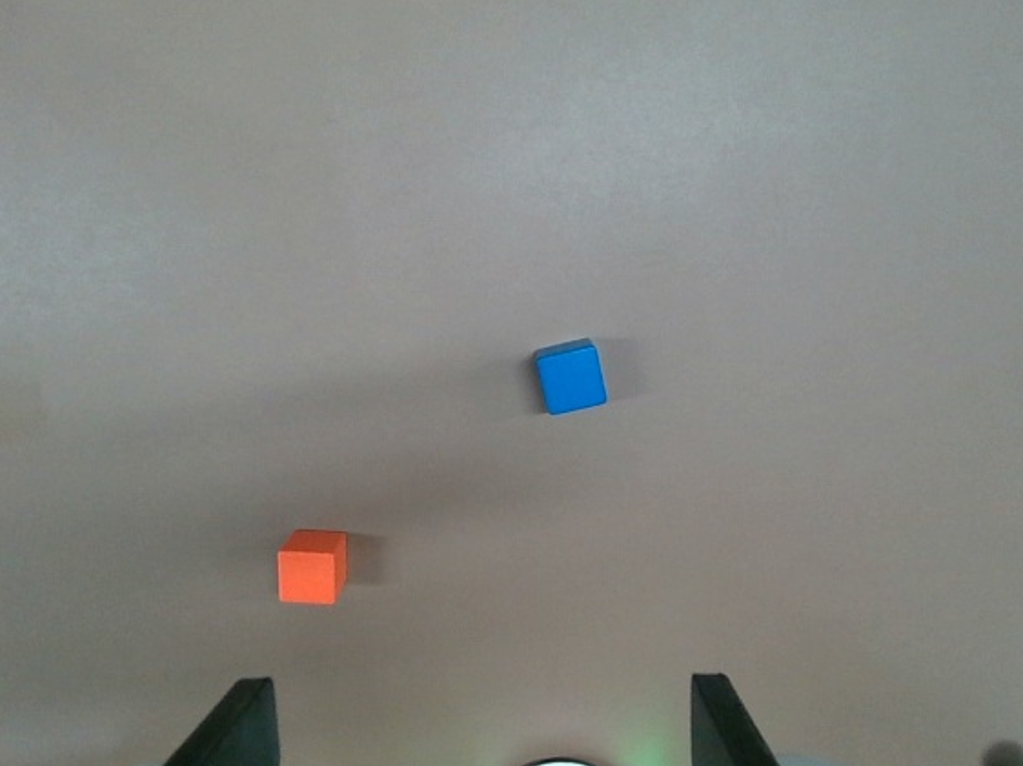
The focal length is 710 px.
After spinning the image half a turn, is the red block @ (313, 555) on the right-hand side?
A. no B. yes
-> B.
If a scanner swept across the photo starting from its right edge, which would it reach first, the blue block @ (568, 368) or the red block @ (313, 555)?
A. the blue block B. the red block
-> A.
